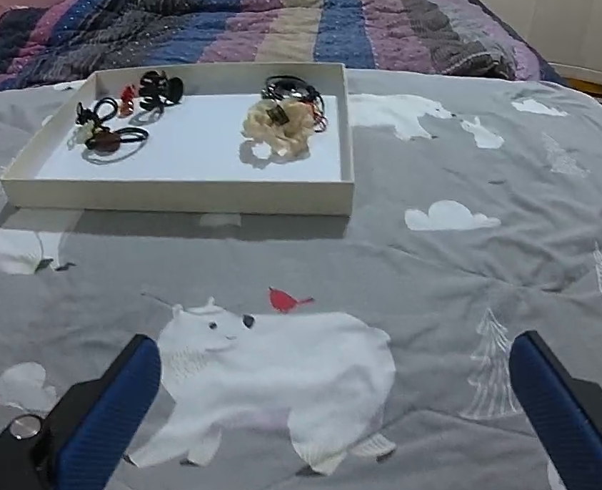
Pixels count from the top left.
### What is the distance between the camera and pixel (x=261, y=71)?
50.6 centimeters

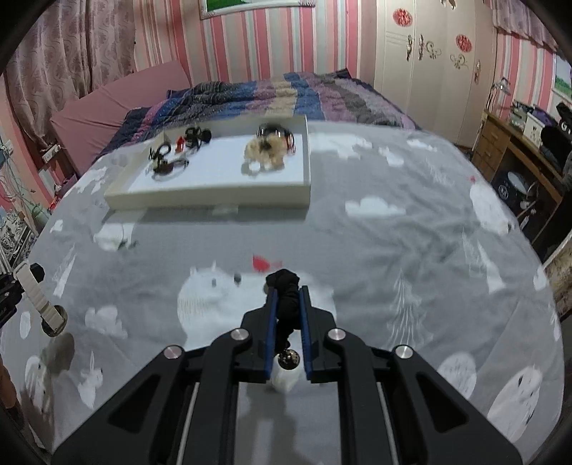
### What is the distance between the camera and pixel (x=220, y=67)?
209.5 centimeters

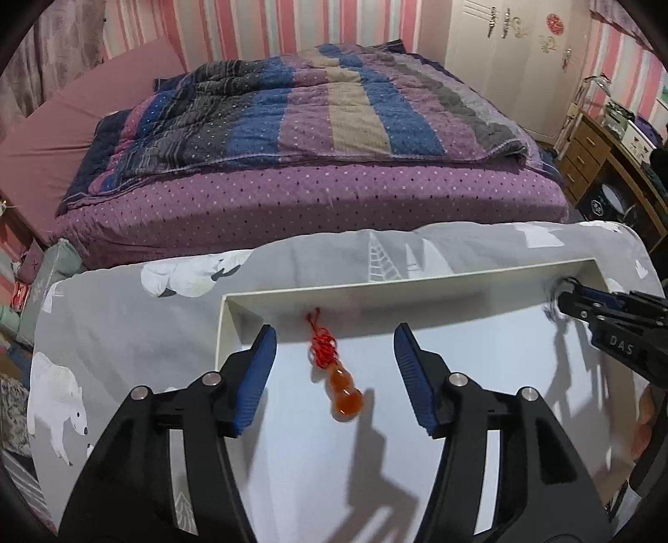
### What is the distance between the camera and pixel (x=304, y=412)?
13.7 centimeters

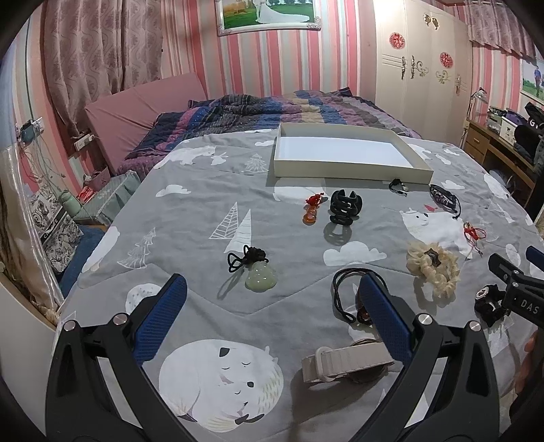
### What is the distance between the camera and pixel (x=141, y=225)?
30.3 centimeters

